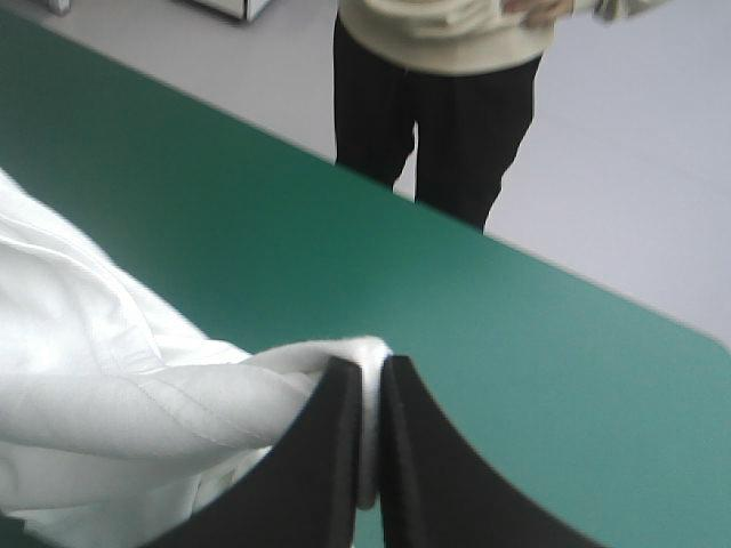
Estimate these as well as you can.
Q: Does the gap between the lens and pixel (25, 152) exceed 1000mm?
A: no
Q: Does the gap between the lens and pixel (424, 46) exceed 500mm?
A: yes
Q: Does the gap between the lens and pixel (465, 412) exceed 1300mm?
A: no
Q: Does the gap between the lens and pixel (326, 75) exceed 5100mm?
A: no
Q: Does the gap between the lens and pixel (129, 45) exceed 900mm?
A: yes
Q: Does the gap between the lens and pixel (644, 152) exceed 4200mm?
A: no
